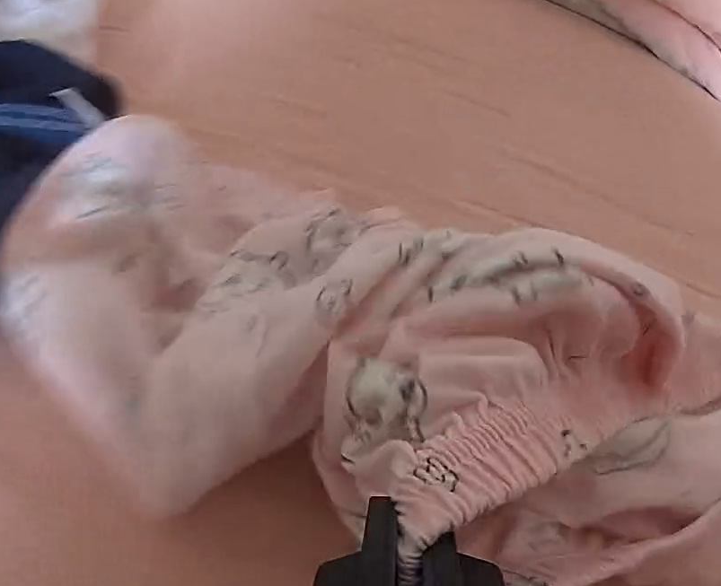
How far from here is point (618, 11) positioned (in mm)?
567

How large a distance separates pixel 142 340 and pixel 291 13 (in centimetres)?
33.0

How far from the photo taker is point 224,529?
0.502 feet

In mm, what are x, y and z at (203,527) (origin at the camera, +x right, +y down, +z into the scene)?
(-49, 70, 152)

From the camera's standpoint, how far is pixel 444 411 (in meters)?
0.112

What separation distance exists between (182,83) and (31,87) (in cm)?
10.8

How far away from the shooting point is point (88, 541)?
14.2 cm

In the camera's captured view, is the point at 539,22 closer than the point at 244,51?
No

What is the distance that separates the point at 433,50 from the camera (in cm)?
40.0

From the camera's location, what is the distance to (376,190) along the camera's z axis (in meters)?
0.273

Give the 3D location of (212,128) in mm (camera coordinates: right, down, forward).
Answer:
(-79, -88, 276)

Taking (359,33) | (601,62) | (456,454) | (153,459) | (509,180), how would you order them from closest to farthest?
(456,454) → (153,459) → (509,180) → (359,33) → (601,62)

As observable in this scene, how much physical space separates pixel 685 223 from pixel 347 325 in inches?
12.53

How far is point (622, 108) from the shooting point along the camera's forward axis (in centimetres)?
43.8

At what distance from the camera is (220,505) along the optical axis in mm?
157

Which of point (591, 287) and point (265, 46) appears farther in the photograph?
point (265, 46)

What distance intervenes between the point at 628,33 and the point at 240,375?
68.8 cm

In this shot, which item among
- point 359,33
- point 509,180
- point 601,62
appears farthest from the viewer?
point 601,62

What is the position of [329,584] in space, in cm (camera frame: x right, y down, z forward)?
(-0.5, 4.5, 7.7)

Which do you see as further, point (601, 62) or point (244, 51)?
point (601, 62)

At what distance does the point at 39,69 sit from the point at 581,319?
0.246m

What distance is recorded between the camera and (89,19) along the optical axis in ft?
0.925

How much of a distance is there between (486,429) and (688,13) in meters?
0.668
